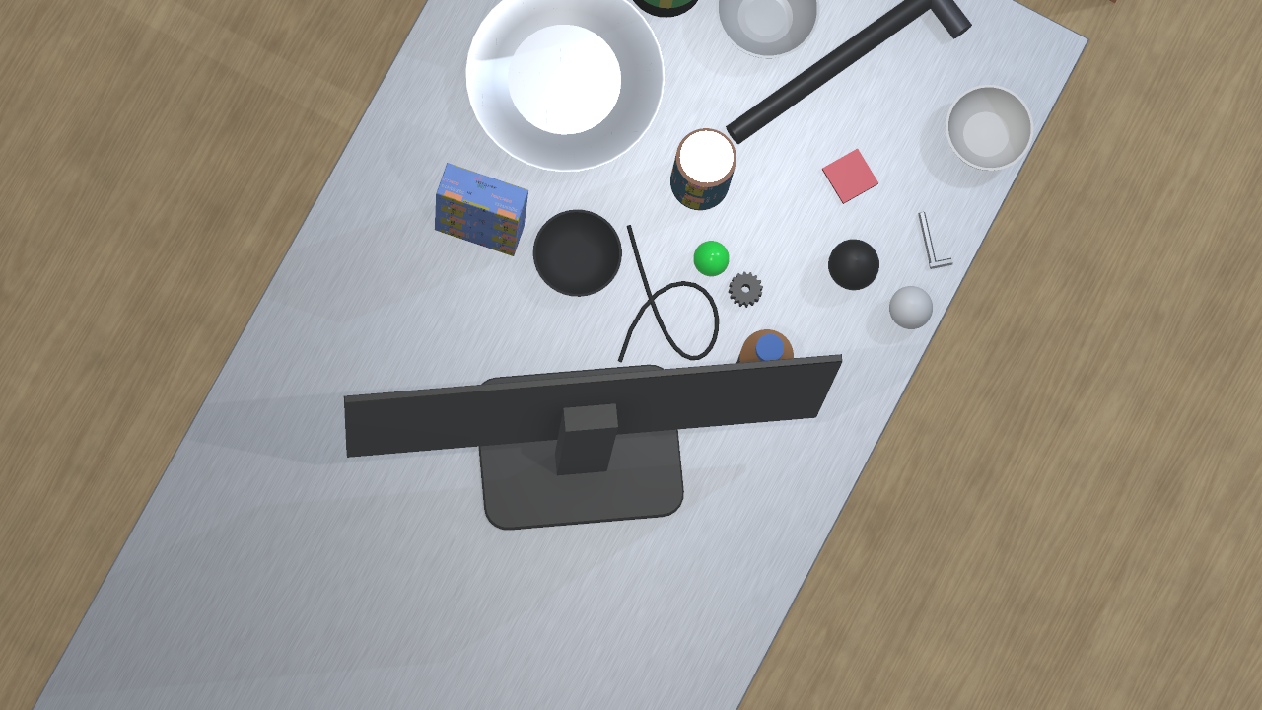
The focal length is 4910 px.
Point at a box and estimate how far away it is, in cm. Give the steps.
Position in the image: (480, 209)
Edge pixels: (435, 194), (523, 224)
Apparent size = √((523 - 435)² + (224 - 194)²) = 93 px
Actual size ≈ 10.0 cm
Distance = focal length × actual size / apparent size = 4910 × 10.0 / 93 = 528.0 cm
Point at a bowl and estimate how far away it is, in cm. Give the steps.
Position in the image: (577, 252)
Edge pixels: (533, 252), (621, 252)
Apparent size = 621 - 533 = 88 px
Actual size ≈ 9.7 cm
Distance = focal length × actual size / apparent size = 4910 × 9.7 / 88 = 541.2 cm
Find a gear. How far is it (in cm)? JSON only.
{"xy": [747, 283], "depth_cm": 543.4}
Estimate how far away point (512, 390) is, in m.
5.008
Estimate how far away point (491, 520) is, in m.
5.374
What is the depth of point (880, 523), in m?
6.134
